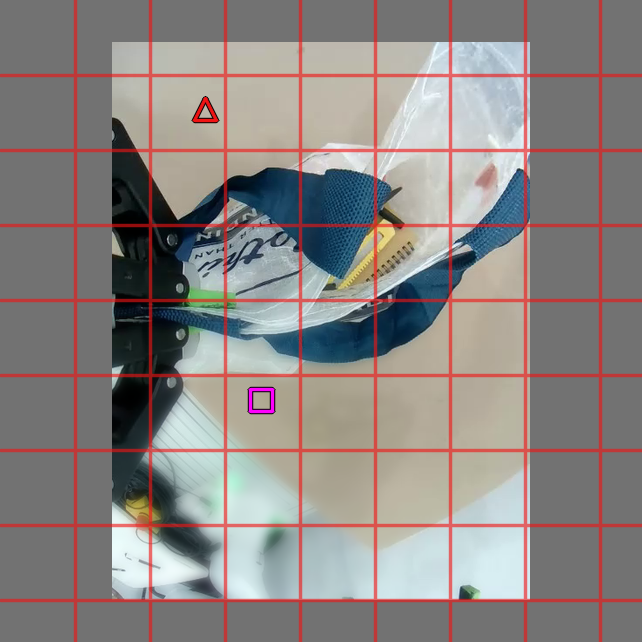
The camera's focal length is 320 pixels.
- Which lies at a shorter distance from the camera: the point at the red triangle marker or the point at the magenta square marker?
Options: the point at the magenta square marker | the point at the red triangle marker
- the point at the red triangle marker
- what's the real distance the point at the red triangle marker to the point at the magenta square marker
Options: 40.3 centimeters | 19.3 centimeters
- 40.3 centimeters
